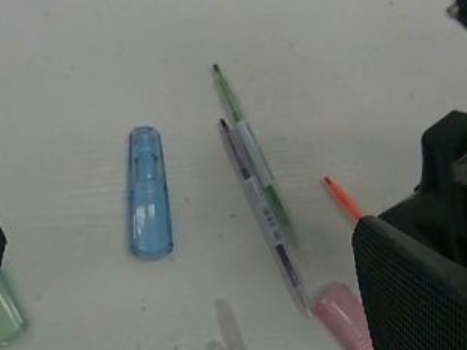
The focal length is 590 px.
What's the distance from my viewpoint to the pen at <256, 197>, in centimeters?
39.4 cm
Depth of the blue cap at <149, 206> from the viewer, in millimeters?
368 mm
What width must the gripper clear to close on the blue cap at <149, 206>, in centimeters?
2.5 cm
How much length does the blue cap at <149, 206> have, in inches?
3.3 in
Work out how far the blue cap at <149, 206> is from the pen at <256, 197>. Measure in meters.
0.074 m
